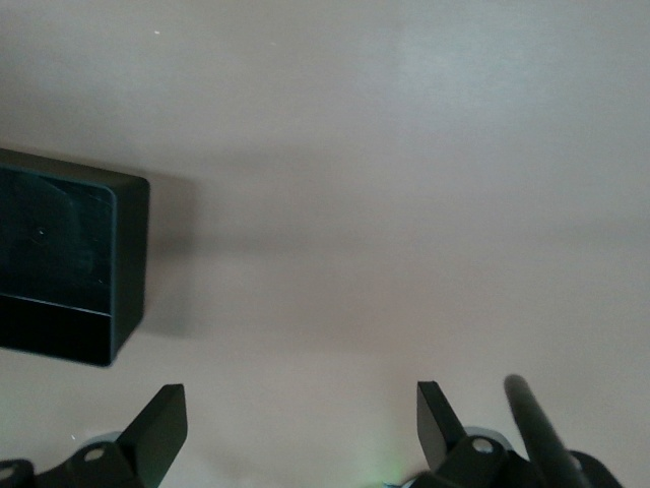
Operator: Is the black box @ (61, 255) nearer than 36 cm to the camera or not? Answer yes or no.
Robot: no
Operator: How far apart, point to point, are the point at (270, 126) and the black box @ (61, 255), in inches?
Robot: 13.3 in
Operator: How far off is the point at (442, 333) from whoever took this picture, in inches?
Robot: 22.7 in
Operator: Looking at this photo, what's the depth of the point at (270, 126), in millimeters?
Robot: 494 mm
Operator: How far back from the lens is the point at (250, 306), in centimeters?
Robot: 57.8 cm
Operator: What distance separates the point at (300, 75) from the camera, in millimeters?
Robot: 472 mm
